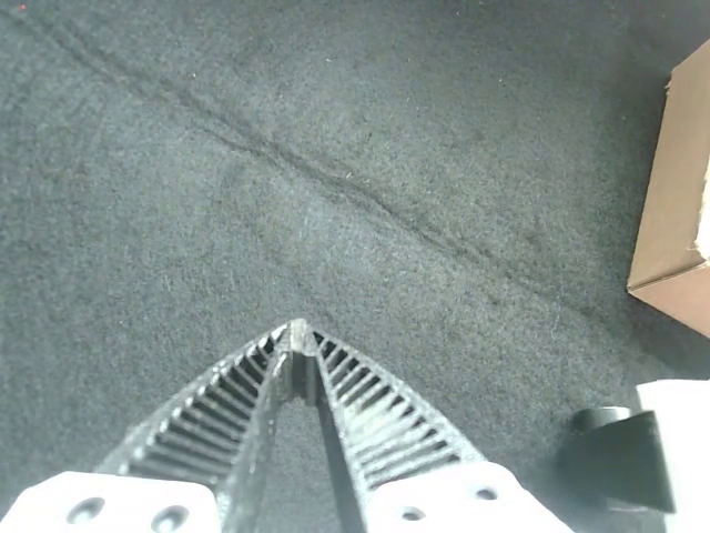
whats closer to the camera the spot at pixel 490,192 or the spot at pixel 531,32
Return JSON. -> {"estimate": "spot at pixel 490,192"}
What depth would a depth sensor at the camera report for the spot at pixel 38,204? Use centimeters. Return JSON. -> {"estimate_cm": 14.7}
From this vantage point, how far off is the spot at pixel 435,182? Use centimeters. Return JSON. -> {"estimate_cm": 18.8}
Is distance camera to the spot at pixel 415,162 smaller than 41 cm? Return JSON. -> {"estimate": true}
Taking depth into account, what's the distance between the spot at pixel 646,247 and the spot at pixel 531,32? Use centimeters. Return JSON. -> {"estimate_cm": 11.0}
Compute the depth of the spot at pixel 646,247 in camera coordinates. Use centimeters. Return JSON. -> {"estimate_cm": 19.8}
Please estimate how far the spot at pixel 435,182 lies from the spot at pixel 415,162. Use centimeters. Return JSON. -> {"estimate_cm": 1.1}
